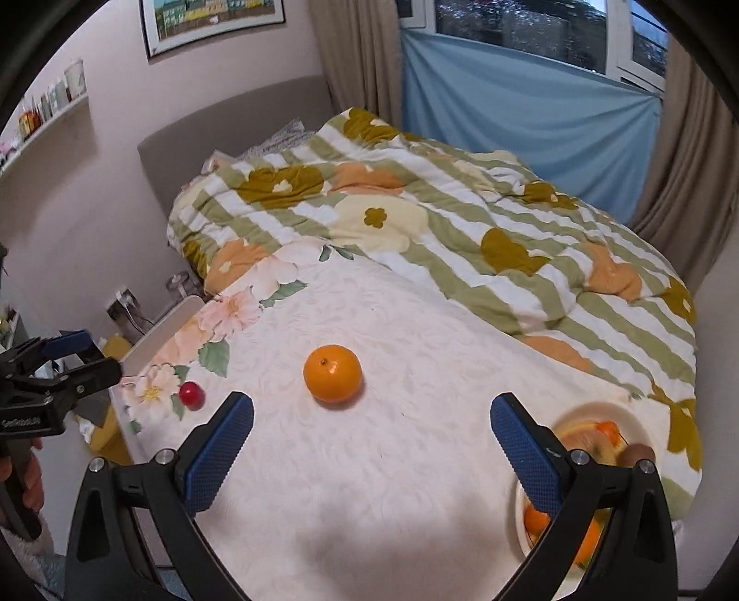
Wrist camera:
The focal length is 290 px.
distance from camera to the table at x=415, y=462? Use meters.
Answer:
0.242 meters
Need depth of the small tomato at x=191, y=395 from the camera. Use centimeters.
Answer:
27.7 centimeters
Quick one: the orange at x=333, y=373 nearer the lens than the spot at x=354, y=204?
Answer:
yes
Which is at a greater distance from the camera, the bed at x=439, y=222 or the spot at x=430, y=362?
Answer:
the bed at x=439, y=222
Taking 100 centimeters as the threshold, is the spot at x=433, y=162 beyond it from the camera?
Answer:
no
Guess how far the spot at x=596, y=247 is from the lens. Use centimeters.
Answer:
61.8 centimeters
